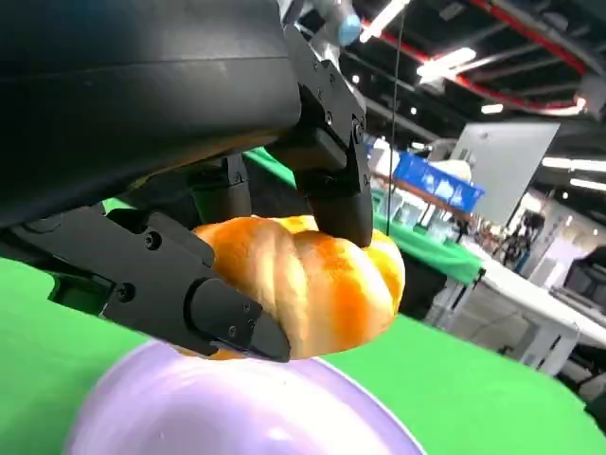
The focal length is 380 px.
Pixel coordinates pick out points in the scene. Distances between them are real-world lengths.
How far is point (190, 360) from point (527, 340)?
3.814ft

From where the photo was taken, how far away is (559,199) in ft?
16.686

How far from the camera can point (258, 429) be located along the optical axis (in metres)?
0.218

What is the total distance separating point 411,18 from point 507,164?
16.528 feet

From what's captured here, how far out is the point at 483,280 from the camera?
0.966 meters

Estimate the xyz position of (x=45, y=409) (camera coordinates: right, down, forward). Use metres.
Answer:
(-0.126, 0.087, 0.177)

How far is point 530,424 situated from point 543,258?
5.460 metres

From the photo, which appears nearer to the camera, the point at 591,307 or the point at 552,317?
the point at 552,317

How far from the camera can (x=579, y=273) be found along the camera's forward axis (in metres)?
2.804

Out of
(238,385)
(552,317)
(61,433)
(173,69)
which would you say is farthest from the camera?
(552,317)

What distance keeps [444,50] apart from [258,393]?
629.6 centimetres

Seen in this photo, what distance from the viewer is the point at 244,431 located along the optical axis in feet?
0.696

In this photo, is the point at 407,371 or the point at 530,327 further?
the point at 530,327

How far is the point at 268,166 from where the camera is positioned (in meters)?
0.825

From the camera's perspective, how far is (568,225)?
4.929 m

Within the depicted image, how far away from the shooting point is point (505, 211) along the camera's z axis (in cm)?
119.3

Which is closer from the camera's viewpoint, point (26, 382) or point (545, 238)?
point (26, 382)

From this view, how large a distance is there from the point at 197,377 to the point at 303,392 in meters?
0.076

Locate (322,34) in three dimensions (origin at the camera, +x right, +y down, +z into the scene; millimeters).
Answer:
(63, -867, 1650)

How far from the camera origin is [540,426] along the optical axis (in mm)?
404

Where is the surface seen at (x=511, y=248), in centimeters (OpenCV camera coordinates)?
(277.4, 27.3, 505.5)

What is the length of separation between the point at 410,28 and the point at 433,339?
603.7 centimetres

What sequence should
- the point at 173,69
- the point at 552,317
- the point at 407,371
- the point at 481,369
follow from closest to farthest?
the point at 173,69, the point at 407,371, the point at 481,369, the point at 552,317
